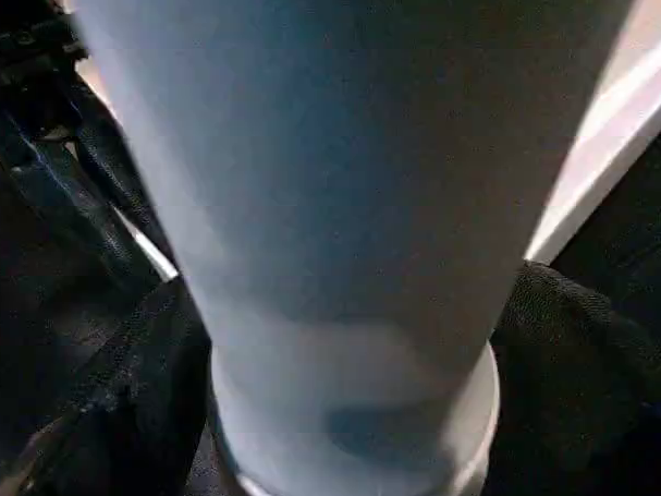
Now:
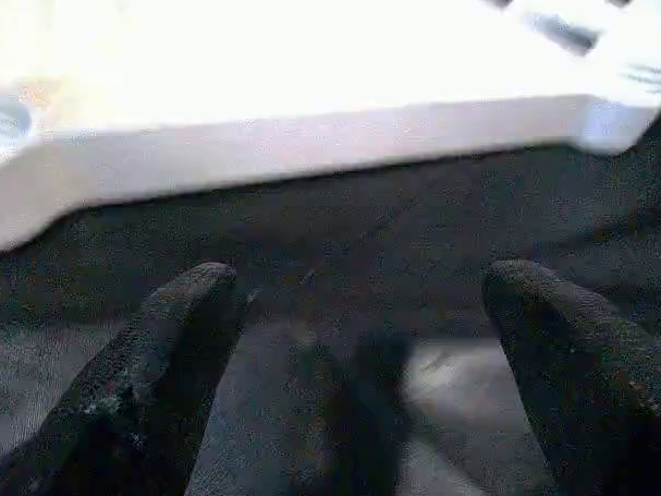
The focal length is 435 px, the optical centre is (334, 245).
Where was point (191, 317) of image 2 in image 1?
on the gripper
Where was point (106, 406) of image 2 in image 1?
on the gripper
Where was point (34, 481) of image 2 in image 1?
on the gripper
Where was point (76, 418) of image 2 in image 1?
on the gripper
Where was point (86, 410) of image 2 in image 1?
on the gripper
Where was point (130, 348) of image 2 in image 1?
on the gripper
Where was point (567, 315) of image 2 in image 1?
on the gripper
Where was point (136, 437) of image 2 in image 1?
on the gripper
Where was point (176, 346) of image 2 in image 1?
on the gripper
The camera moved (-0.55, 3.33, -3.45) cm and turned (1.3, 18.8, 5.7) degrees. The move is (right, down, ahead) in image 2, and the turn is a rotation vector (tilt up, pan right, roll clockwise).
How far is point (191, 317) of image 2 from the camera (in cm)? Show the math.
Match in image 1: it moves with the camera, so can't triangulate
Depth ≈ 7.8 cm
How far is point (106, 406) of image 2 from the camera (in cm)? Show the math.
Match in image 1: it moves with the camera, so can't triangulate
Depth ≈ 5.9 cm
